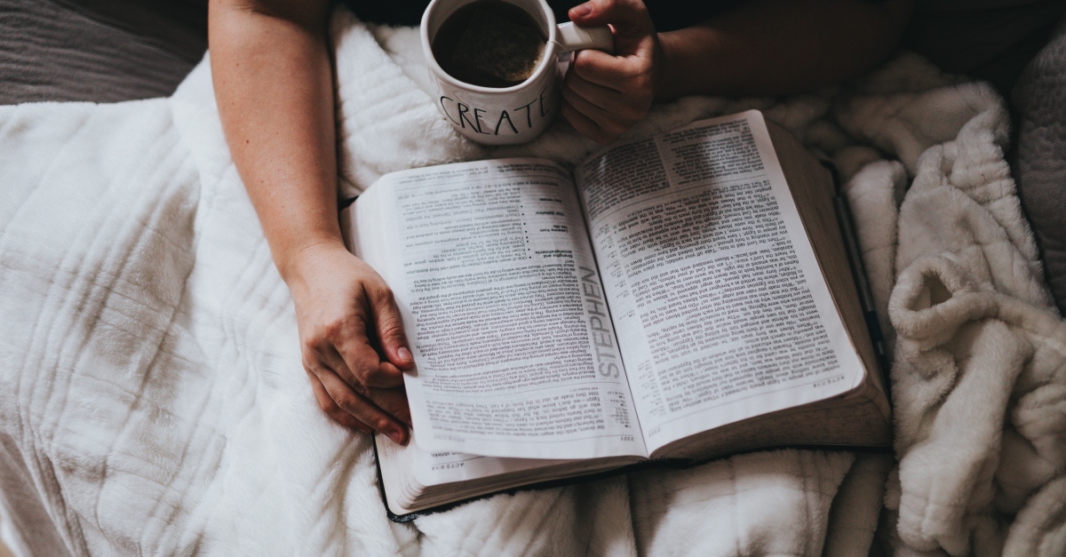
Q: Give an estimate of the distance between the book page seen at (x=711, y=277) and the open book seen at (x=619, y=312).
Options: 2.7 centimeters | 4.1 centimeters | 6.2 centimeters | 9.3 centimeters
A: 6.2 centimeters
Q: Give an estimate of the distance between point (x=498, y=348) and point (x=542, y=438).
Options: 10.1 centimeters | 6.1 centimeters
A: 6.1 centimeters
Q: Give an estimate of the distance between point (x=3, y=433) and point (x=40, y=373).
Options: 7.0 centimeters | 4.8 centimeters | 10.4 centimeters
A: 4.8 centimeters
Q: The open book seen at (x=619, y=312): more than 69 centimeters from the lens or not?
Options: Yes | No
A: No
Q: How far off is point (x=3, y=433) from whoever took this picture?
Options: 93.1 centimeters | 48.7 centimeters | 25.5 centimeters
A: 48.7 centimeters
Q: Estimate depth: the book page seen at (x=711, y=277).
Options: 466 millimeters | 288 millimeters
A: 466 millimeters
